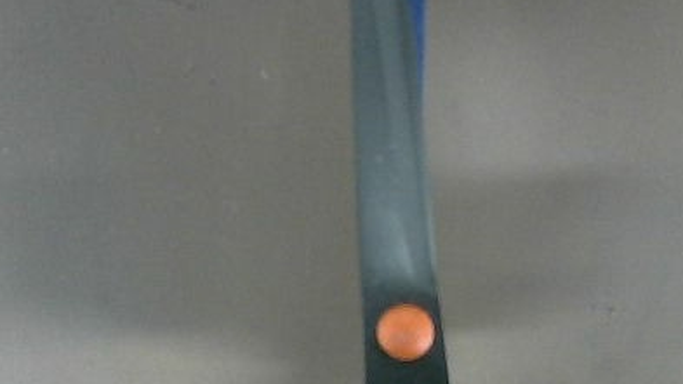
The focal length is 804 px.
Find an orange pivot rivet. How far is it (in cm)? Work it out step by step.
Location: (404, 329)
Opposite edges: (376, 332), (435, 332)
Size in pixels = 435 - 376 = 59 px
Real size ≈ 1.0 cm
Depth = focal length · real size / size in pixels = 804 · 1.0 / 59 = 13.6 cm
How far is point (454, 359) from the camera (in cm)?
20.0
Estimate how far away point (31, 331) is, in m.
0.202
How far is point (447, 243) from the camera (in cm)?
19.0
